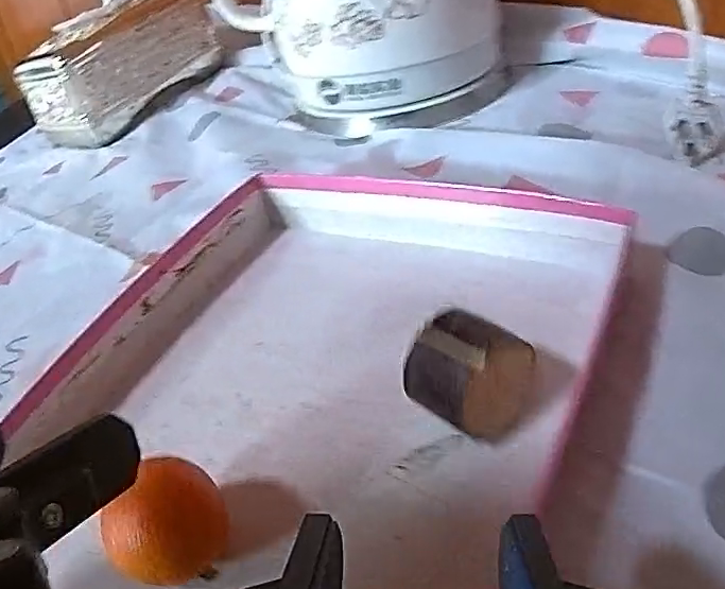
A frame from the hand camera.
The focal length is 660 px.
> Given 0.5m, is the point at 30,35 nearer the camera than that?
no
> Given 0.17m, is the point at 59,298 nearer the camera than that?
no
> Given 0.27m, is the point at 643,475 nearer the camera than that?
yes
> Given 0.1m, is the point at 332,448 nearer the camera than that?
no
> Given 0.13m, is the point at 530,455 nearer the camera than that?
no
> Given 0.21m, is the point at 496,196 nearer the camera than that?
no
